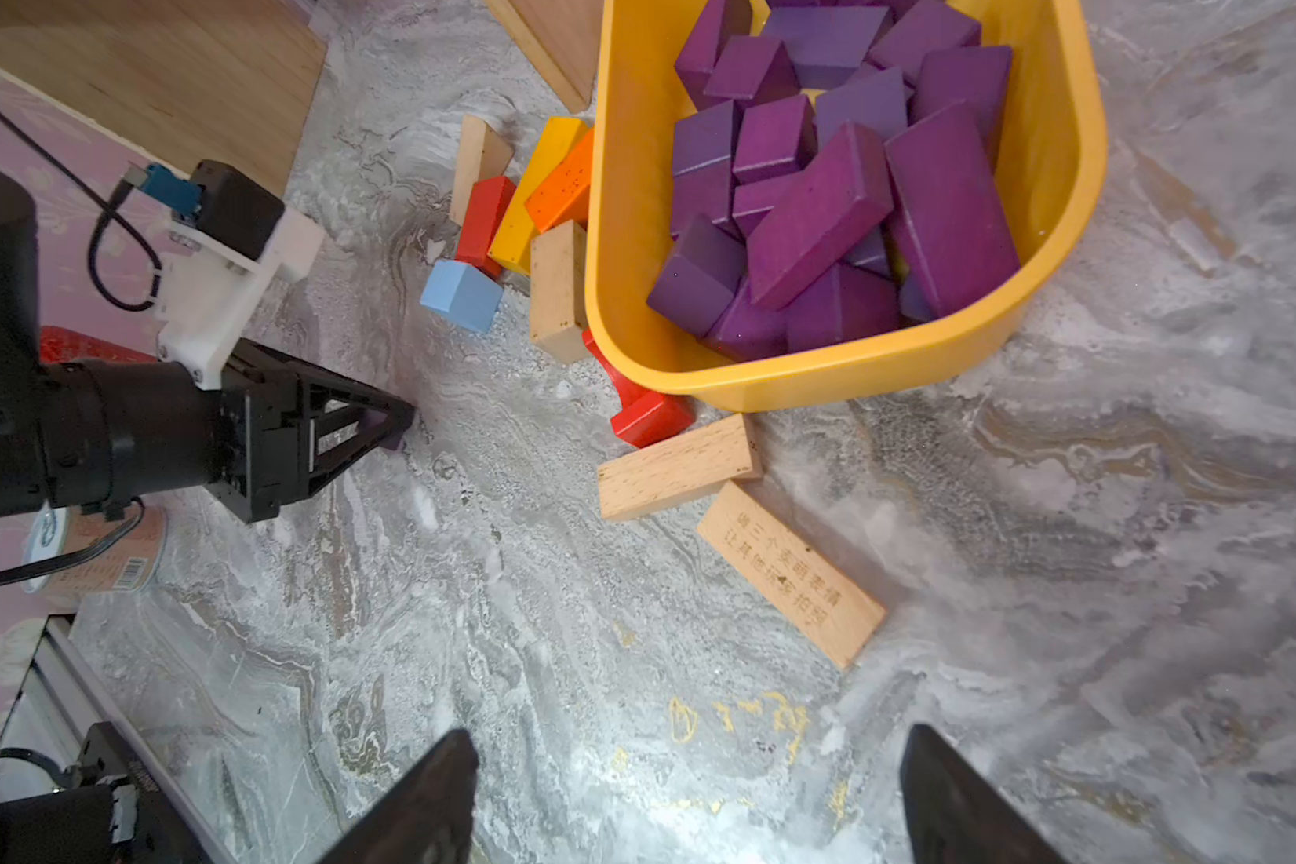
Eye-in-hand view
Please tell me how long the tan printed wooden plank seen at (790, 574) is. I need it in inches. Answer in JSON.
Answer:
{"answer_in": 2.9}
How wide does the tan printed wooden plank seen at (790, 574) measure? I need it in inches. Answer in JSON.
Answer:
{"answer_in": 1.0}
